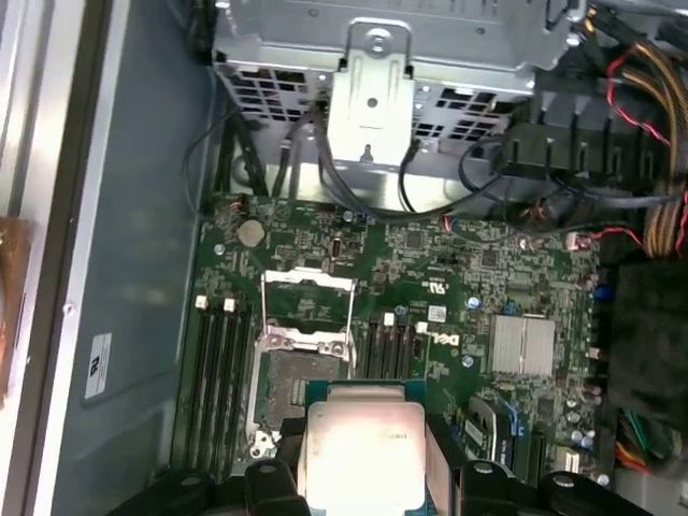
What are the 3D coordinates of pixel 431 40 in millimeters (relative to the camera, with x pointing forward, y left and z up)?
(251, -53, 132)

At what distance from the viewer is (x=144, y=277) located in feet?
0.815

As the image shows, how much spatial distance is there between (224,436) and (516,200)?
28.1 centimetres

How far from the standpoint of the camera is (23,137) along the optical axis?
1.143ft

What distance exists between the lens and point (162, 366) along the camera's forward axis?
0.287 m

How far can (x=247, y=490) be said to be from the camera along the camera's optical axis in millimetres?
97

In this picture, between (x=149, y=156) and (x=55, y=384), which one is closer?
(x=55, y=384)

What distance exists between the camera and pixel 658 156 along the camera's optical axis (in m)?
0.252

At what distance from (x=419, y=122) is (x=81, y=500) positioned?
0.305m

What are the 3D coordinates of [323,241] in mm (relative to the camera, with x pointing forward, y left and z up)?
(324, 14, 16)

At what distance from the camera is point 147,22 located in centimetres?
22.0

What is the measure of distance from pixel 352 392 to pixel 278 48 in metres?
0.204

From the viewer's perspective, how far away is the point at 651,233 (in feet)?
0.875

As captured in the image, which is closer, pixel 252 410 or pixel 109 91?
pixel 109 91

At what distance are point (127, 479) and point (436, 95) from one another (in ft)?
0.999

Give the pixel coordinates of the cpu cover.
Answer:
(307,278)

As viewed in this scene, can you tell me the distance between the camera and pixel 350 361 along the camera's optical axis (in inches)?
12.39

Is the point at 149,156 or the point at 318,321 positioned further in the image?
the point at 318,321
